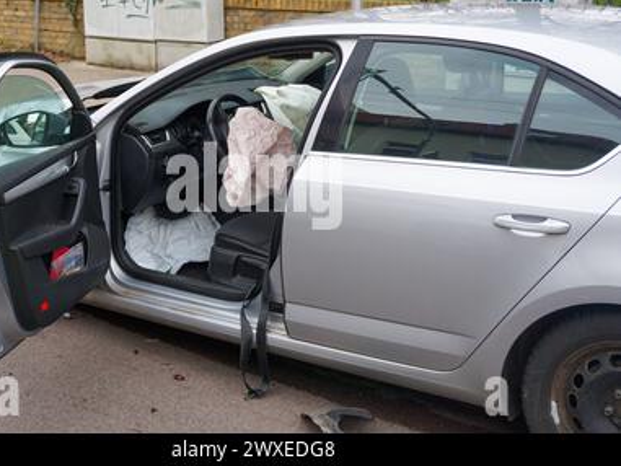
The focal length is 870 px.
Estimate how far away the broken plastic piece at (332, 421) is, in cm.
341.0
